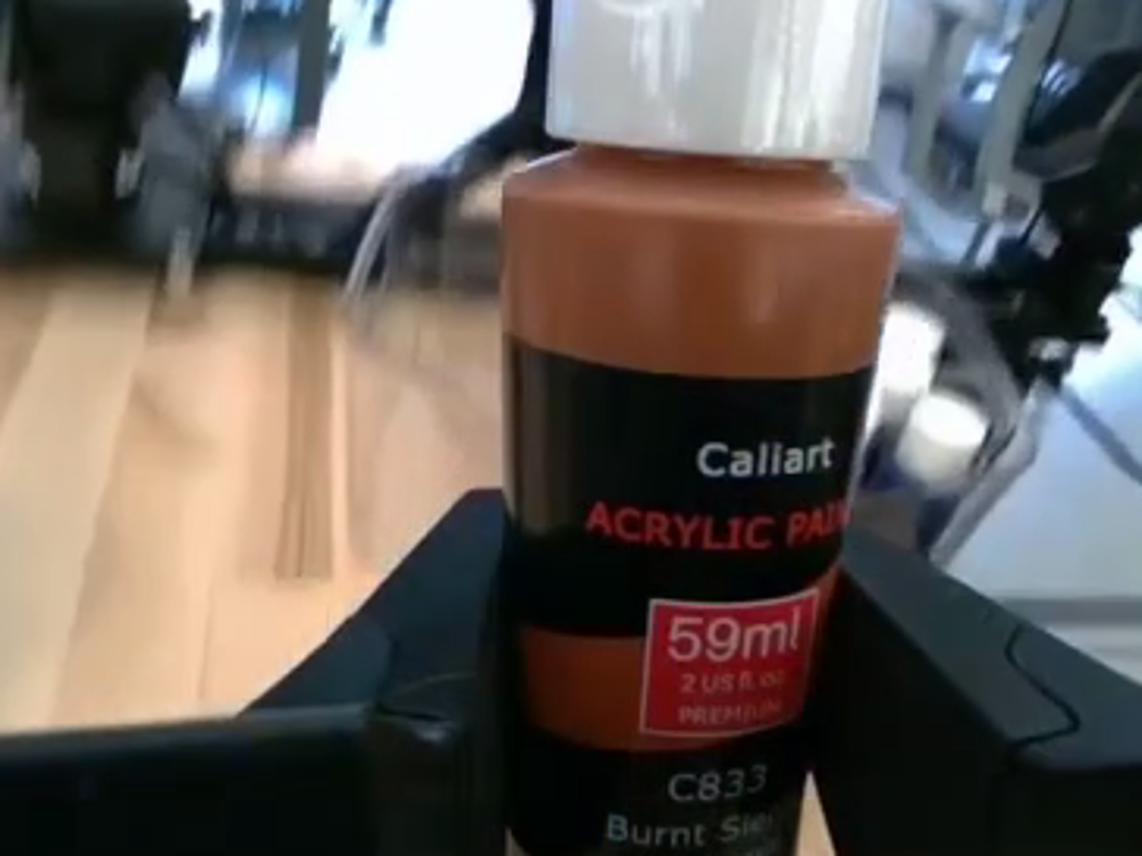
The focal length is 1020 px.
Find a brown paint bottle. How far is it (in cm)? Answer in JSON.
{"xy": [698, 255], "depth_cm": 7.1}
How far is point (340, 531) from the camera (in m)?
0.404
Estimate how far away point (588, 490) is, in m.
0.078
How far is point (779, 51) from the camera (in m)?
0.071
